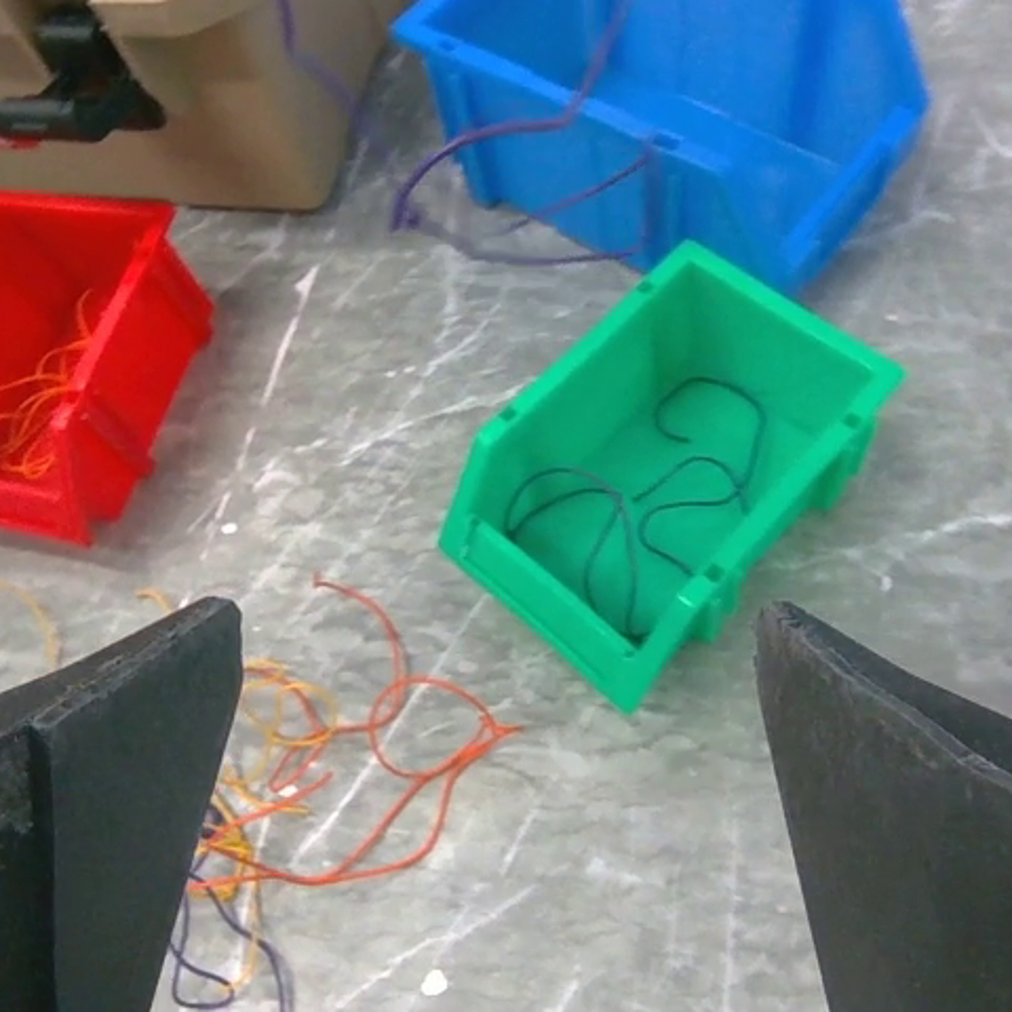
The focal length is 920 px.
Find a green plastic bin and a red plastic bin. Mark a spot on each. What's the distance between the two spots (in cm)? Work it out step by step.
Green plastic bin: pixel (686, 433), depth ≈ 46.6 cm
Red plastic bin: pixel (66, 300), depth ≈ 55.8 cm
Gap in the image plane ≈ 37.4 cm
Depth gap = 55.8 − 46.6 = 9.2 cm
Distance = √(gap in the image plane² + depth gap²) = √(37.4² + 9.2²) = 38.5 cm
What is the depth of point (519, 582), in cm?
40.5
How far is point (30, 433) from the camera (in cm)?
52.2
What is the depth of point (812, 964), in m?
0.360
